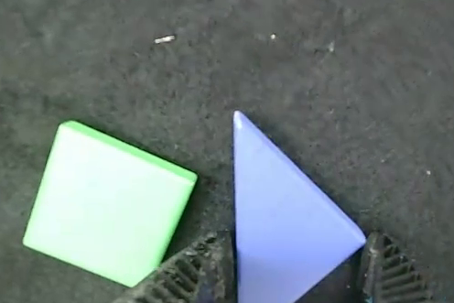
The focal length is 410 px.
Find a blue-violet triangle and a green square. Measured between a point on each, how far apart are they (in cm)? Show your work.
Blue-violet triangle: pixel (281, 231), depth ≈ 11.1 cm
Green square: pixel (108, 203), depth ≈ 10.6 cm
Difference across the image ≈ 4.5 cm
Depth difference = 11.1 - 10.6 = 0.5 cm
Straight-line distance = √(difference across the image² + depth difference²) = √(4.5² + 0.5²) = 4.5 cm
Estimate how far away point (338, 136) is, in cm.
11.0
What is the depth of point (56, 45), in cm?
10.1
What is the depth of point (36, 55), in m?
0.102
